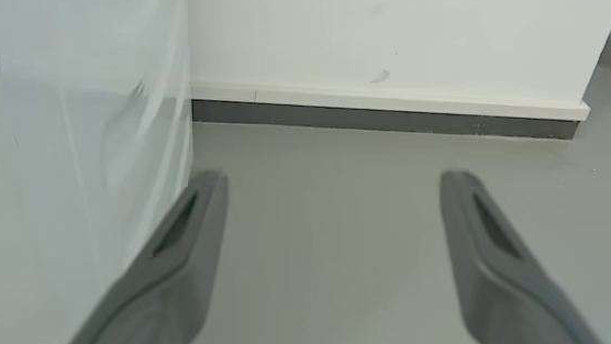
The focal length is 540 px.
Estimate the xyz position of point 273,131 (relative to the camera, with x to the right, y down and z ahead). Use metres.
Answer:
(-0.056, -0.073, 0.959)

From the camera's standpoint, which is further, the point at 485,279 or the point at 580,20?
the point at 580,20

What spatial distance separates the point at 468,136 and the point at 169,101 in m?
0.570

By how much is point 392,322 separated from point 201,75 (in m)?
0.514

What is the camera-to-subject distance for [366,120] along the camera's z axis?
96.3 centimetres

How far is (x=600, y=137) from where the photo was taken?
101.6 cm

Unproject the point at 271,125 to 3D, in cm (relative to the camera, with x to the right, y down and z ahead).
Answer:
(-5.8, -8.4, 97.0)

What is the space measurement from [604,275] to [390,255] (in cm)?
30.1

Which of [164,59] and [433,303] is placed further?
[433,303]

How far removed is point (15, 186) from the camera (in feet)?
0.849

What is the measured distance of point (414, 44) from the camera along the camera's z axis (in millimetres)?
890

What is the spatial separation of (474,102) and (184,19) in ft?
1.684

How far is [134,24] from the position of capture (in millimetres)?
459

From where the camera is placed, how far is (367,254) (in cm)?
74.2

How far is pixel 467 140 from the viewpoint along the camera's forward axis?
97.8 centimetres

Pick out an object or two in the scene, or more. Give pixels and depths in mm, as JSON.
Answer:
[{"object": "baseboard", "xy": [384, 117], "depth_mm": 957}]

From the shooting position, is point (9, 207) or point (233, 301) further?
point (233, 301)

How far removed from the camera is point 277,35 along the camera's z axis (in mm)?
877
